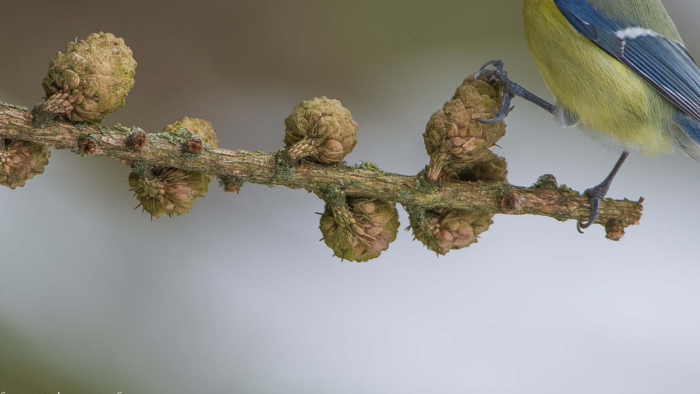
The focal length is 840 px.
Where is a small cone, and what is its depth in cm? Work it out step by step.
Position in the image: (464, 127)
Edges: (430, 178), (495, 83)
Apparent size = √((495 - 430)² + (178 - 83)²) = 115 px
True size ≈ 2.4 cm
Depth = focal length × true size / apparent size = 840 × 2.4 / 115 = 17.5 cm
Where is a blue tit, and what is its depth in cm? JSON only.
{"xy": [614, 45], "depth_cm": 23.9}
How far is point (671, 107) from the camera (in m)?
0.240
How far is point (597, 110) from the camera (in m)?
0.228
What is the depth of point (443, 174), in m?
0.181
